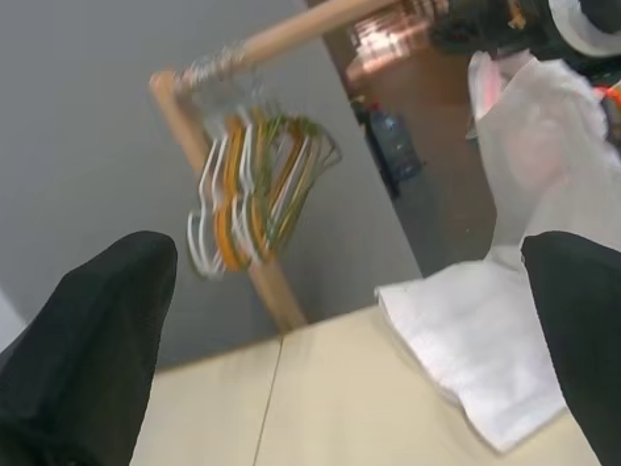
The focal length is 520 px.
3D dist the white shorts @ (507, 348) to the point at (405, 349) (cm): 9.6
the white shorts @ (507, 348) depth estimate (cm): 44.2
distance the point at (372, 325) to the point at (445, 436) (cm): 17.5
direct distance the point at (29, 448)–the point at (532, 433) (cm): 37.1
